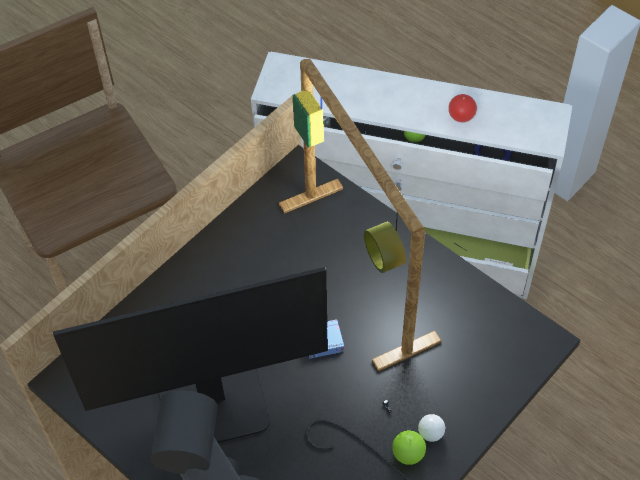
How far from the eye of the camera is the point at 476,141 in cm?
307.4

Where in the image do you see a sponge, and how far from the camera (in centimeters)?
(308,118), 243.6 centimeters

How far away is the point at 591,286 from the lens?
3.663m

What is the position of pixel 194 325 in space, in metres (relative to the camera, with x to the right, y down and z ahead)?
(-0.238, 0.162, 2.192)

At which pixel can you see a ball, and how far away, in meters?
[431, 427], 2.406 meters

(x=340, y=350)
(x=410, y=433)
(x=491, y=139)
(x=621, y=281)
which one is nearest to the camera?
(x=410, y=433)

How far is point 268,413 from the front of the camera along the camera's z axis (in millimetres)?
2480

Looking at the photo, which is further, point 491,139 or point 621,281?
point 621,281

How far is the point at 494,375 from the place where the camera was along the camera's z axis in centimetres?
253.1

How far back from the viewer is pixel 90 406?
2.341m

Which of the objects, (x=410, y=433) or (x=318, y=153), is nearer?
(x=410, y=433)

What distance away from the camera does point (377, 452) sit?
2428 mm

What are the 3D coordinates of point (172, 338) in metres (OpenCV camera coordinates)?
(-0.282, 0.189, 2.210)

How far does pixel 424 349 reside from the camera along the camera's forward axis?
256.2 cm

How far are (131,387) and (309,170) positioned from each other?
692 mm

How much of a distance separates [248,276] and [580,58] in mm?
1290

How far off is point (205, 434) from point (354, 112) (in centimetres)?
133.6

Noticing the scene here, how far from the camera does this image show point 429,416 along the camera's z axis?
2.423 m

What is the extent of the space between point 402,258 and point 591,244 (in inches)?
63.81
